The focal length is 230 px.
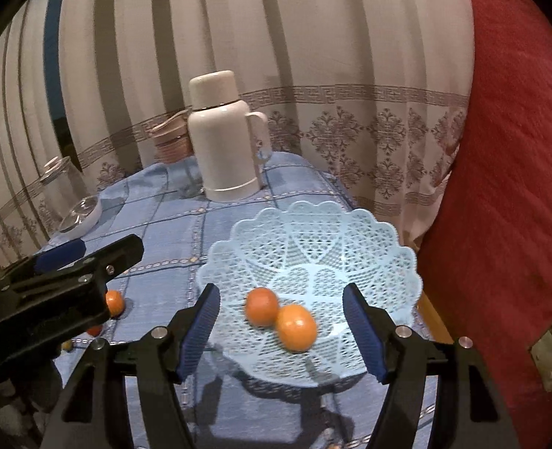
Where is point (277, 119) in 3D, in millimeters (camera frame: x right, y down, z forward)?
(4, -302, 607)

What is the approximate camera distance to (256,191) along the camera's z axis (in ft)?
1.488

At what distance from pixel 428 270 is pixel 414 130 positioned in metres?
0.674

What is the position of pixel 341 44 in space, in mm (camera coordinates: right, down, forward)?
(178, -500, 463)

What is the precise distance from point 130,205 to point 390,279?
0.567m

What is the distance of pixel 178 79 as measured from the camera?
0.479 m

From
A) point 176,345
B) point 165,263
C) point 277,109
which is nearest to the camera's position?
point 176,345

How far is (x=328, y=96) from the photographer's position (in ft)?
1.627

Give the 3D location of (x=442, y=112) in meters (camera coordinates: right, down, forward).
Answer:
(0.585, -0.400, 0.567)

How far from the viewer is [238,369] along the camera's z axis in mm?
183

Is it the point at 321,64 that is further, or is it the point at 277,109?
the point at 277,109

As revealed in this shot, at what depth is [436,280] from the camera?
2.797ft

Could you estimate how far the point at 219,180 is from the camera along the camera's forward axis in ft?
1.365

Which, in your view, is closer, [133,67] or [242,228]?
[242,228]

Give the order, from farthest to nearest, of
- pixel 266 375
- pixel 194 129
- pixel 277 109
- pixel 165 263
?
pixel 277 109 > pixel 194 129 > pixel 165 263 > pixel 266 375

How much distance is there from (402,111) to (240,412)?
0.768 meters

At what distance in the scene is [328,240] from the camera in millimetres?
284

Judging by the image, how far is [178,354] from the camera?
6.6cm

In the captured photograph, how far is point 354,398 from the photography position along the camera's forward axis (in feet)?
0.478

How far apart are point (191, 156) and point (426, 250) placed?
1.059 metres

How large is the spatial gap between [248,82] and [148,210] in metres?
0.413

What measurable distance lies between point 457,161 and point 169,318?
42.53 inches

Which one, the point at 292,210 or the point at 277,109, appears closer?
the point at 292,210
